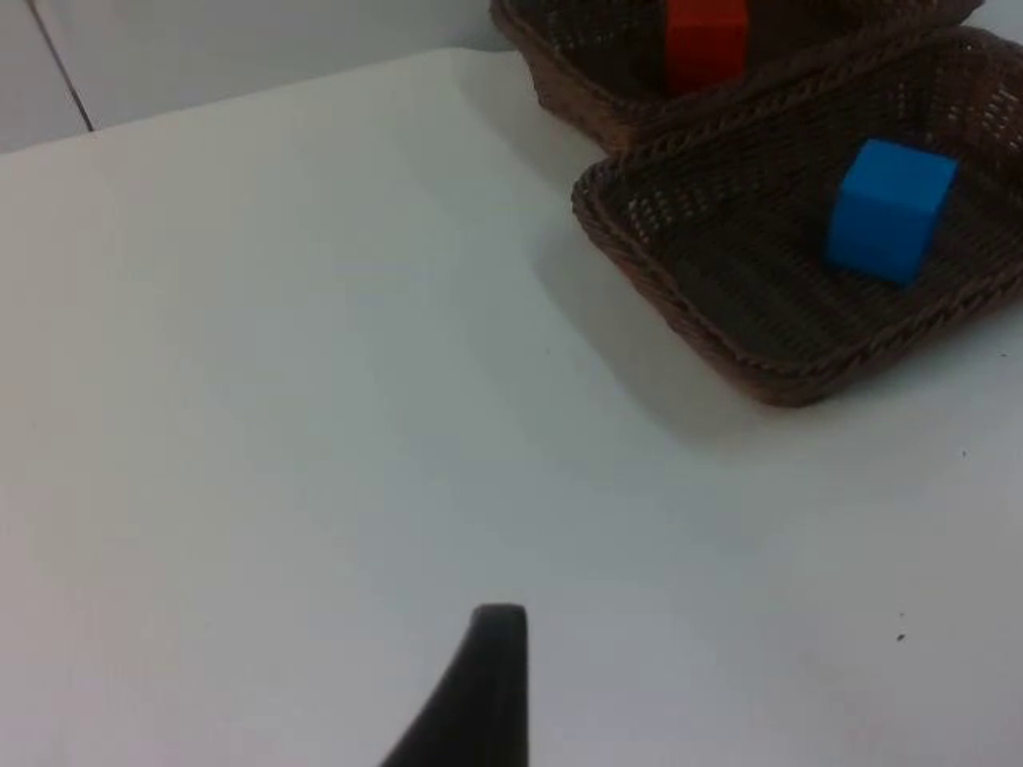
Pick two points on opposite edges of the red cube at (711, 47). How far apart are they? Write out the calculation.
Real size ≈ 5.0 cm
Edge pixels: (665, 47), (745, 47)
Apparent size = 745 - 665 = 80 px
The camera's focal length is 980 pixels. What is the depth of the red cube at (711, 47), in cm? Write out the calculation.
Depth = focal length · real size / apparent size = 980 · 5.0 / 80 = 61.2 cm
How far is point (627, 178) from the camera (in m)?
0.549
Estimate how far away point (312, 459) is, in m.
0.510
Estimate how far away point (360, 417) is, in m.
0.525
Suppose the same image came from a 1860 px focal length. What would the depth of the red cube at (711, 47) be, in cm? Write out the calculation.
Depth = focal length · real size / apparent size = 1860 · 5.0 / 80 = 116.2 cm
